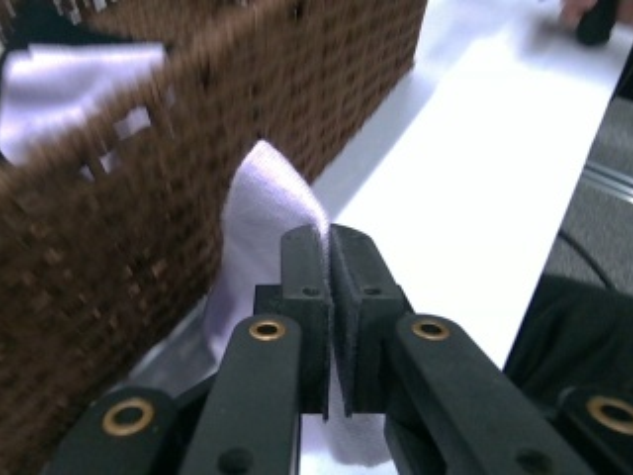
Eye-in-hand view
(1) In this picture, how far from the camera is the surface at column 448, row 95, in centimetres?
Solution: Looks like 31.8 centimetres.
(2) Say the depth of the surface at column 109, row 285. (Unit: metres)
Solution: I'd say 0.139 metres.
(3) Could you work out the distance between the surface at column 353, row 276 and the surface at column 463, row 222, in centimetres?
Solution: Roughly 18.1 centimetres.
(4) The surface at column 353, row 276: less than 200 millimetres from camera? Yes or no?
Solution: yes
